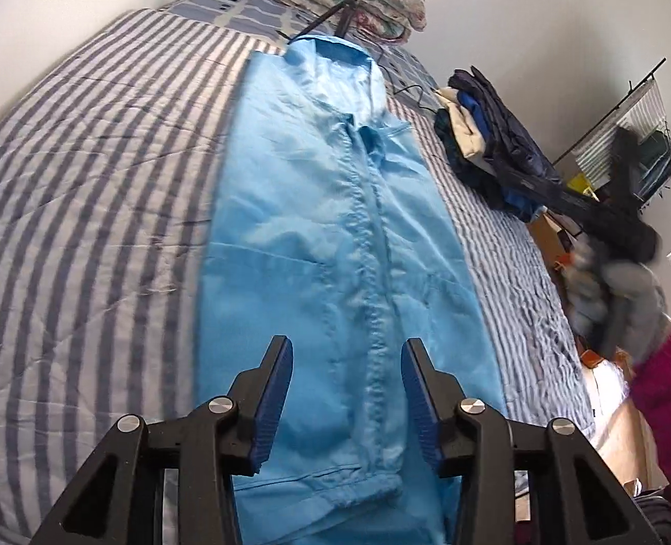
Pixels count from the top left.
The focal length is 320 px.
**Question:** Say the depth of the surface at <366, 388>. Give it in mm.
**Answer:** 247 mm.

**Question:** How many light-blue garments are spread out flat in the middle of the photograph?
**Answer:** There is one.

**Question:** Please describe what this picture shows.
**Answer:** A light-blue garment lies spread out on a striped bed in front of a black two-fingered gripper, with a pile of dark clothing nearby and another black device held by a gloved hand on the right.

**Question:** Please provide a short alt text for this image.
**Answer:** A gripper is positioned over a blue garment laid flat on a striped bed.

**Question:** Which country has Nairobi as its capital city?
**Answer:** Kenya

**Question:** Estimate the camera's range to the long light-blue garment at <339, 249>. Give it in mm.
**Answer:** 303 mm.

